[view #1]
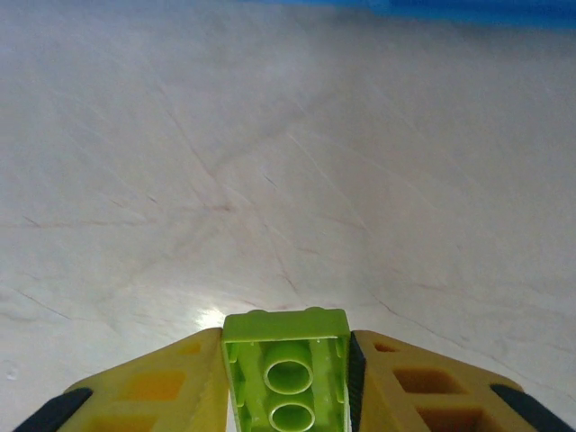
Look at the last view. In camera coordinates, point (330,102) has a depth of 0.144 m.
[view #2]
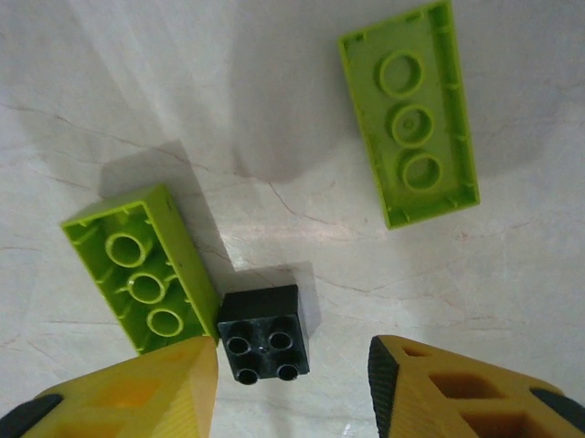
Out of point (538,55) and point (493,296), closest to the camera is point (538,55).
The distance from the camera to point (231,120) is 0.124 m.
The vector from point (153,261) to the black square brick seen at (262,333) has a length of 0.049 m.
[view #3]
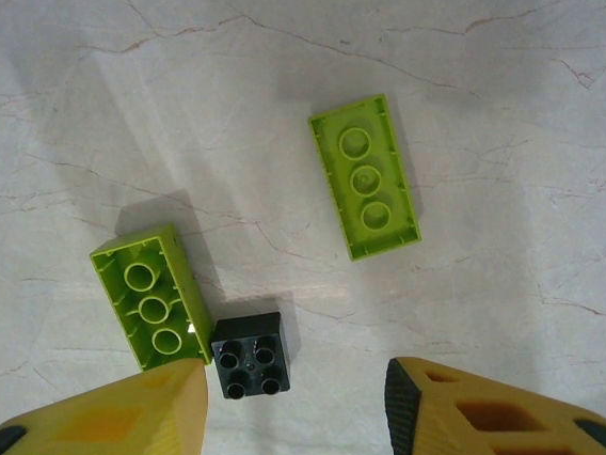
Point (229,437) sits 0.227 m from the camera.
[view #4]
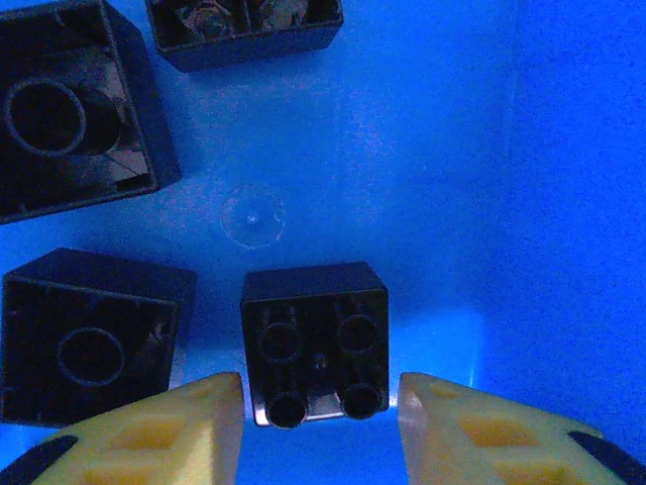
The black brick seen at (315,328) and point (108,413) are 0.042 m apart.
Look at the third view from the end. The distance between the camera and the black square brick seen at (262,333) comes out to 0.138 m.
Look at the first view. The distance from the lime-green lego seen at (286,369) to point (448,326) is 0.103 m.
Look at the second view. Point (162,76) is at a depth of 0.119 m.
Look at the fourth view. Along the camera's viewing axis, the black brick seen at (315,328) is 0.088 m out.
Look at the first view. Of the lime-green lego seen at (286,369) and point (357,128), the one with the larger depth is point (357,128).
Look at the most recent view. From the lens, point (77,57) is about 0.079 m away.
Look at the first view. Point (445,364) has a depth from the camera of 0.071 m.
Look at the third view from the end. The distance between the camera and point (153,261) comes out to 0.129 m.
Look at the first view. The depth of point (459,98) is 0.138 m.
